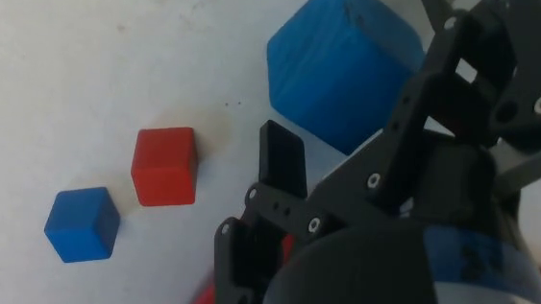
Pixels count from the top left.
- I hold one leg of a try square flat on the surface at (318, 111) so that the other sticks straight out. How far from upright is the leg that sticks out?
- 3°
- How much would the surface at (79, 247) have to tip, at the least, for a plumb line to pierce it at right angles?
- 3°
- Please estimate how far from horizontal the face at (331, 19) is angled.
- 88°
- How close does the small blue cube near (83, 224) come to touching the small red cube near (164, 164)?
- 3.3 cm
